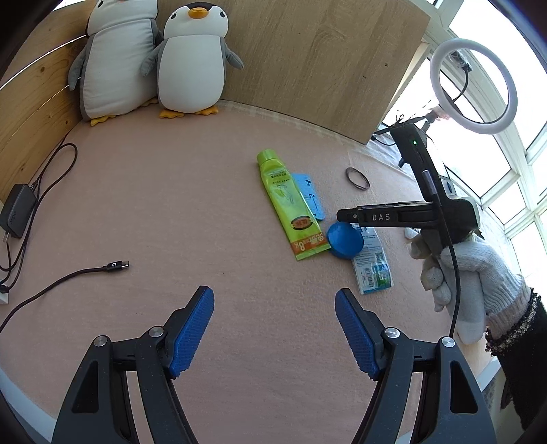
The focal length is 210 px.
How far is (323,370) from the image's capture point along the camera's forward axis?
0.178 m

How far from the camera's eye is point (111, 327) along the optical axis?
137 millimetres

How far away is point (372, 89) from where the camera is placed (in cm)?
34.4

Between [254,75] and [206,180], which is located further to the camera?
[254,75]

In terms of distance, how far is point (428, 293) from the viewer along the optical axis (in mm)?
275

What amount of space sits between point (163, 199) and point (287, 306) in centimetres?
18.2

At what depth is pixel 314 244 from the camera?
0.244 metres

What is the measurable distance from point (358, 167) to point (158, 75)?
40.3 centimetres

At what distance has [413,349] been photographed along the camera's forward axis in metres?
0.058

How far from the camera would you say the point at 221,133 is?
0.309 meters

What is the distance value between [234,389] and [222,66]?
0.440 metres

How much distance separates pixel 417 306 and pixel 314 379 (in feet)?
0.664

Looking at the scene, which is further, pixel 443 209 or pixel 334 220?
pixel 334 220

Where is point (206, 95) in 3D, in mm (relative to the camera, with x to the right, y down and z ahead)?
(-115, -233, 287)

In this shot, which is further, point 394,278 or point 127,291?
point 394,278

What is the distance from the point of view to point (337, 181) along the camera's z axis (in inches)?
13.09

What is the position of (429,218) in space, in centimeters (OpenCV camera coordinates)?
(13.9, -1.4, 15.2)

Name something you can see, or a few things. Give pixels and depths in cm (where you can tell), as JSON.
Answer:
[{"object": "round blue lid", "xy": [344, 241], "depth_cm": 25.0}, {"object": "ring light", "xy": [474, 85]}, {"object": "charger", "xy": [15, 210]}, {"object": "purple hair band", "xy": [357, 178]}, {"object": "green tube", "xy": [286, 202], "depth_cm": 25.6}, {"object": "white-and-blue card packet", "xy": [372, 266], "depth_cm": 25.1}]
